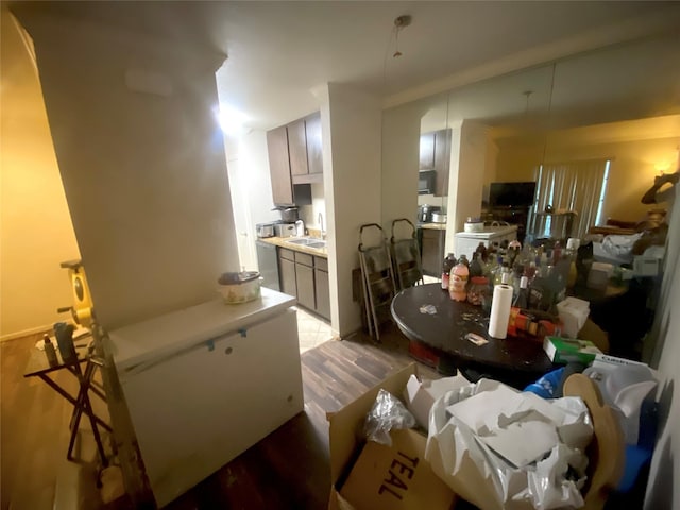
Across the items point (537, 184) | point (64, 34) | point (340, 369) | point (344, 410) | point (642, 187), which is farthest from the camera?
point (340, 369)

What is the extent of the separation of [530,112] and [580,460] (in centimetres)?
208

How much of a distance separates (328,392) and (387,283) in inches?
46.8

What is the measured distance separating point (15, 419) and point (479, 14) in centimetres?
386

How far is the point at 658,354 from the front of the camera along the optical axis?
1143mm

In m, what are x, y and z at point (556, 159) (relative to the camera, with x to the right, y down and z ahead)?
(1.43, -0.63, 1.76)

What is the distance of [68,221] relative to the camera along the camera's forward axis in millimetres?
3248

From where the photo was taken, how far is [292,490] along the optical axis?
1.34 metres

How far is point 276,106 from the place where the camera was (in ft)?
8.52

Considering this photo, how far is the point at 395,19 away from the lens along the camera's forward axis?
133cm

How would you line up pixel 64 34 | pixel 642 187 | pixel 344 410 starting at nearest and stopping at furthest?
pixel 344 410 → pixel 64 34 → pixel 642 187

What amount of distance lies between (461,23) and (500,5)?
18 centimetres

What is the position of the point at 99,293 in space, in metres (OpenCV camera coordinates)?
(-1.28, 0.21, 1.42)

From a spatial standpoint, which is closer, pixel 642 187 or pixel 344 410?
pixel 344 410

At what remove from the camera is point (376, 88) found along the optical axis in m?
2.29

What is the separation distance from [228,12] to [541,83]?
1.89m

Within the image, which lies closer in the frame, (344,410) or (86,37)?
(344,410)

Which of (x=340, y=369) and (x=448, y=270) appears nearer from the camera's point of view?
(x=448, y=270)

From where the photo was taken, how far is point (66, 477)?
142cm

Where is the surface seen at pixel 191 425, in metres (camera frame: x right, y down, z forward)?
(-0.73, 0.84, 1.31)

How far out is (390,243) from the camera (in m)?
2.81

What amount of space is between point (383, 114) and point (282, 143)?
4.26 feet

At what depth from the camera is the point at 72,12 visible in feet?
3.88
